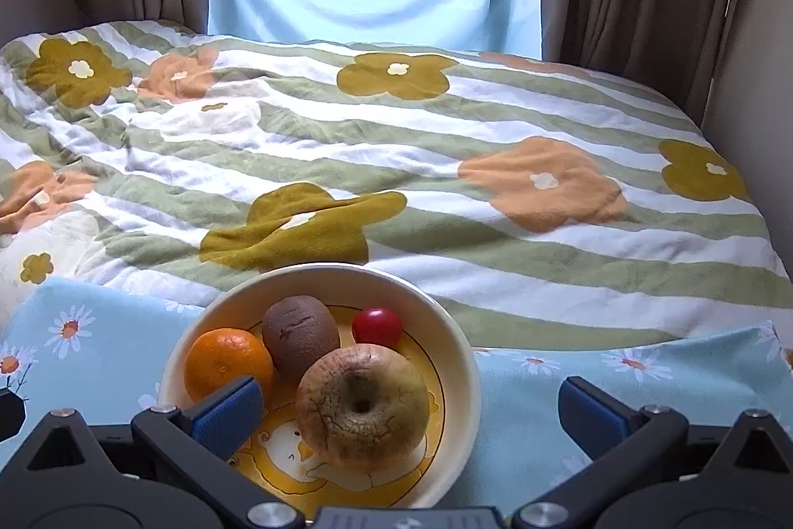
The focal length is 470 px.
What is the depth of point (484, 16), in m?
1.32
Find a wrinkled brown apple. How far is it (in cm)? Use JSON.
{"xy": [362, 406], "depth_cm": 23.1}
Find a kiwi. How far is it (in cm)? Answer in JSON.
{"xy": [300, 333], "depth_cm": 28.6}
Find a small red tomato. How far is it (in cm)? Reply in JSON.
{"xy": [377, 325], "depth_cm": 30.8}
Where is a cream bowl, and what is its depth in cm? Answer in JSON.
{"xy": [458, 342], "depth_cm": 29.2}
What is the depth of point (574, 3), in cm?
113.9
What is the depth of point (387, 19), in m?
1.35
